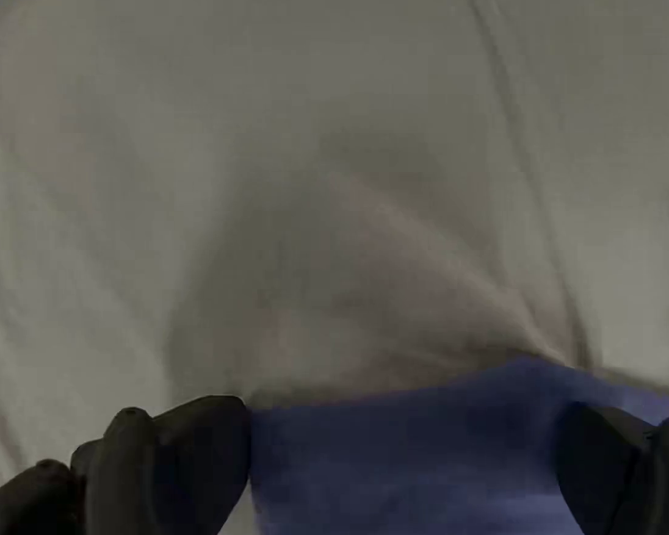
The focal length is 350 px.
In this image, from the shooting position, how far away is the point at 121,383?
10.9cm

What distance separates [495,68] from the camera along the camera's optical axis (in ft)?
0.448

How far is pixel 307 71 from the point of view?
14.0cm

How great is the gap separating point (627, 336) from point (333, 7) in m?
0.214

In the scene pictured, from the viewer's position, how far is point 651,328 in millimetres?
94

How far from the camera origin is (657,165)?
4.55 inches

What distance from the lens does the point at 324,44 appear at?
0.477ft

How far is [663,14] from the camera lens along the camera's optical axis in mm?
173

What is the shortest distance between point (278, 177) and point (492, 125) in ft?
0.294

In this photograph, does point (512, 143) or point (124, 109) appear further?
point (124, 109)

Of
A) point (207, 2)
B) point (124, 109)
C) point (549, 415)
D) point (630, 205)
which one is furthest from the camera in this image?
point (207, 2)

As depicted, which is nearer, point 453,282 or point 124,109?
point 453,282

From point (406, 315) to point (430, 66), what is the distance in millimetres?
114

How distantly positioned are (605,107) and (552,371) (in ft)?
0.463

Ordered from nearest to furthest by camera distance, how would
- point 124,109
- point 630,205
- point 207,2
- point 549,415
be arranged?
point 549,415
point 630,205
point 124,109
point 207,2

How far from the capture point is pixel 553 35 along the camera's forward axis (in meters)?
0.147

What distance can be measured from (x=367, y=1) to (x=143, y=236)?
16.7cm

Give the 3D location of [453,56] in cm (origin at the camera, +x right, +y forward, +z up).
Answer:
(5.3, 14.0, 10.3)

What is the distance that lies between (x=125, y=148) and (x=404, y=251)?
131 millimetres

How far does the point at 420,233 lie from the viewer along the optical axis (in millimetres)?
114

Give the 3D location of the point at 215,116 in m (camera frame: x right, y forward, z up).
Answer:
(-0.054, 0.136, 0.063)

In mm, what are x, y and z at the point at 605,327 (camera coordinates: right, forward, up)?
(96, 98, -24)
